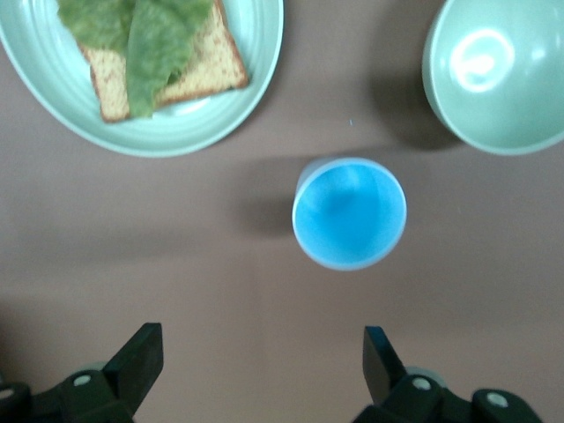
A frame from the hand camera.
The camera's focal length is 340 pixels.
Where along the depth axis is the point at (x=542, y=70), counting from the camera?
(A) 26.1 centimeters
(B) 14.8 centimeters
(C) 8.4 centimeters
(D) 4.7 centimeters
A

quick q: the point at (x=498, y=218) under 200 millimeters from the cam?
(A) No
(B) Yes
A

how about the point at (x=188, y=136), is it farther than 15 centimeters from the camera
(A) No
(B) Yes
B

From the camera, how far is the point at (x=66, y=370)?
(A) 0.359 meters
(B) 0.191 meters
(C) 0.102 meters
A

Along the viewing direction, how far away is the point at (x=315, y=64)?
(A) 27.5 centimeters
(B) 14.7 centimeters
A

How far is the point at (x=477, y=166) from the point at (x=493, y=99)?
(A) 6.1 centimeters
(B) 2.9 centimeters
A

